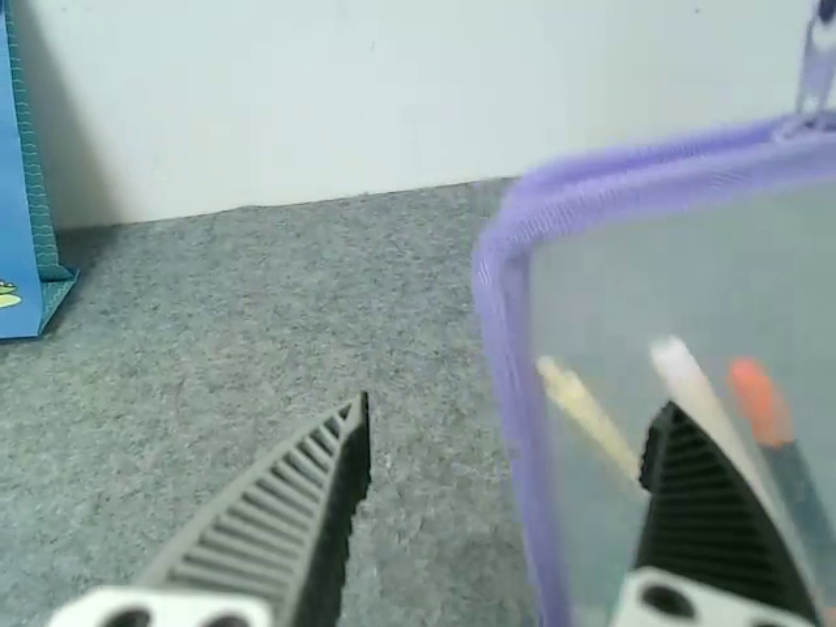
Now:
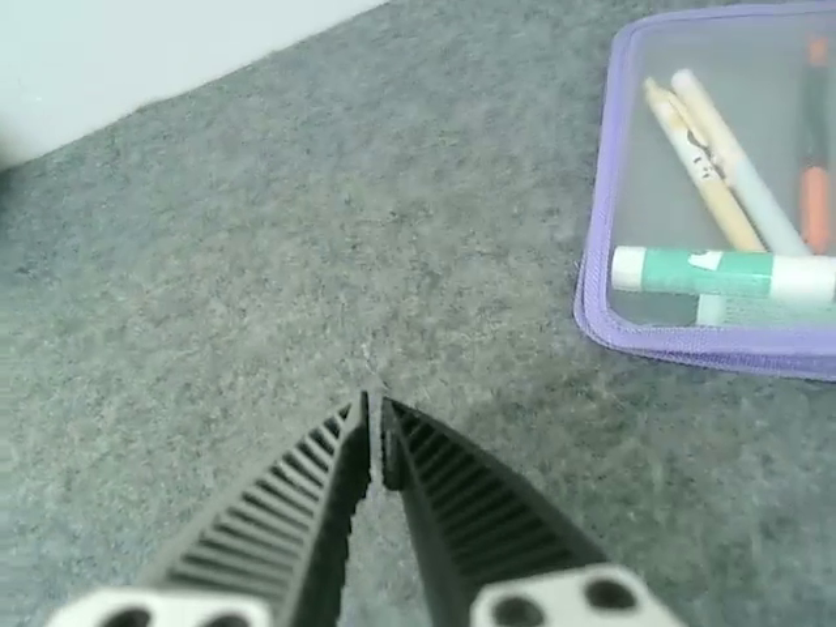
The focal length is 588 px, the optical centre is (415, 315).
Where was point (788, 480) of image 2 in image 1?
out of view
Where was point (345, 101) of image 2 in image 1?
[415, 250]
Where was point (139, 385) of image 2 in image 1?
[182, 439]
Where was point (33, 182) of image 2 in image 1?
[134, 241]
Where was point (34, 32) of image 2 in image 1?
[184, 128]
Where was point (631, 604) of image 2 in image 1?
on the gripper
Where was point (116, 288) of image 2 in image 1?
[183, 349]
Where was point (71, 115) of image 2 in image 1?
[184, 197]
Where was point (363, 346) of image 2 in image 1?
[387, 457]
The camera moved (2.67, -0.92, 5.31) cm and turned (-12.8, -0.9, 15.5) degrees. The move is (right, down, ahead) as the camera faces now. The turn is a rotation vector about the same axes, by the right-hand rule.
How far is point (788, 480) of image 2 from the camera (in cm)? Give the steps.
In image 1: out of view, so can't triangulate
Depth: about 21.5 cm
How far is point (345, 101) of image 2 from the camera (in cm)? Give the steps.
In image 1: (415, 250)
Lens distortion: small
Without the rotation = (415, 250) rotated by (12.8, 0.9, -15.5) degrees = (388, 114)
Parallax in x = 388 - 345 = 43 px
Pixels from centre = 388 - 415 = -27 px
Depth = (focal length * move right - pixels from centre * move ahead) / parallax = (588 * 2.67 - (-27) * 5.31) / 43 = (1569.96 - (-143.37)) / 43 = 1713.33 / 43 = 39.8 cm
